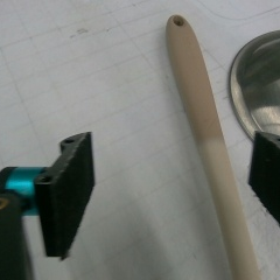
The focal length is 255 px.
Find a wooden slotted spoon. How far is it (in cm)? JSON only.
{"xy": [204, 140], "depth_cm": 15.9}
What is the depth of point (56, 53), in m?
0.195
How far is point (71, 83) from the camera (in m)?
0.181
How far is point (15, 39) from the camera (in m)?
0.201
